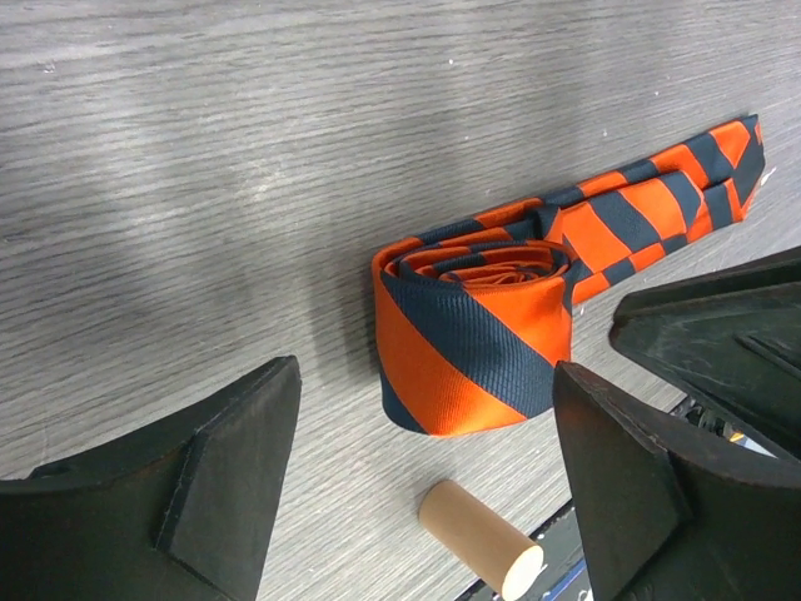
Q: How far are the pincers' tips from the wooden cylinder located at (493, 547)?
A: 0.100 meters, roughly.
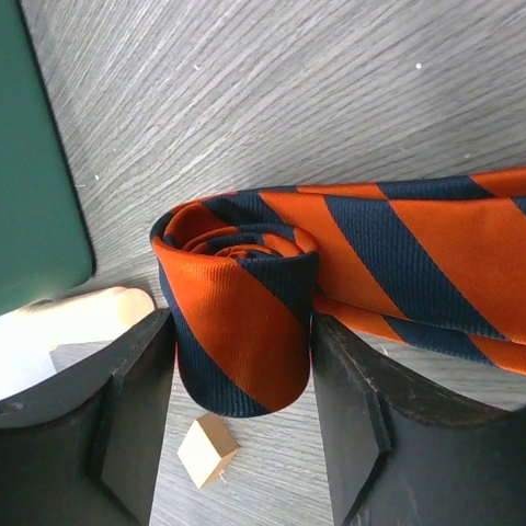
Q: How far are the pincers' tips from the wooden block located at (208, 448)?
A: 0.129 meters, roughly.
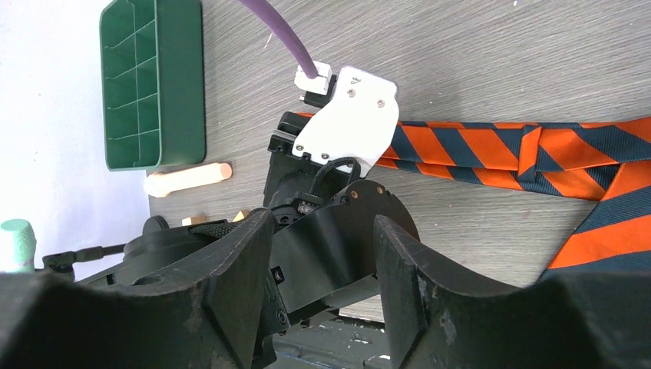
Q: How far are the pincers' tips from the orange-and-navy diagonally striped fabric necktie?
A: 0.214 meters, roughly.
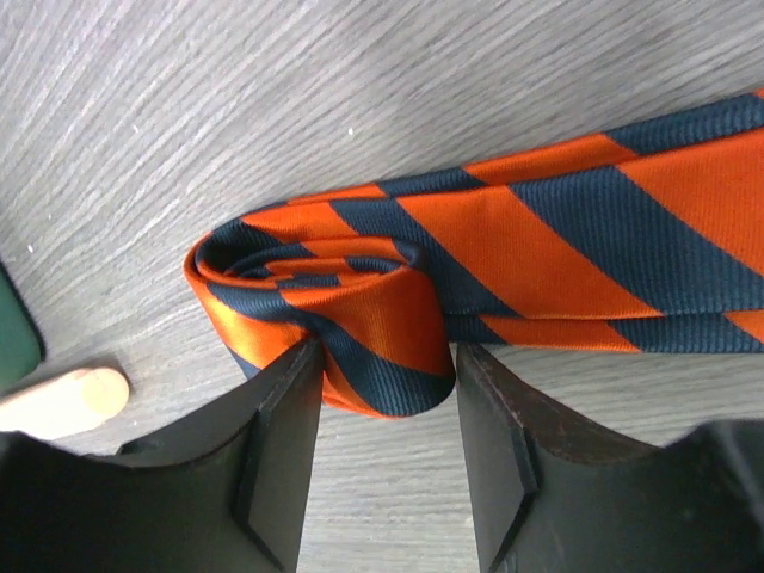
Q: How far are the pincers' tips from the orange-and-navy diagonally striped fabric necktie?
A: 0.083 meters, roughly.
